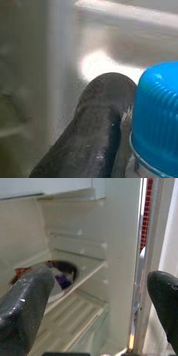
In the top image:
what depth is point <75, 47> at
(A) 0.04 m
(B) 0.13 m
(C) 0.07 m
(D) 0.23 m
D
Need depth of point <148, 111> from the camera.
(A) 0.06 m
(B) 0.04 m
A
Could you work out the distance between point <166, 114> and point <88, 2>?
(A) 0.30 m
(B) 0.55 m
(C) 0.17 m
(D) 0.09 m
C
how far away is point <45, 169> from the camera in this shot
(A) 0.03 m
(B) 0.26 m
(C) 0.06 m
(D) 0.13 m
C
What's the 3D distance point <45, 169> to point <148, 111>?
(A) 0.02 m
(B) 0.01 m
A
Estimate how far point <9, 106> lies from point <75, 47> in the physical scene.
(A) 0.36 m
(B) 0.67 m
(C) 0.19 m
A
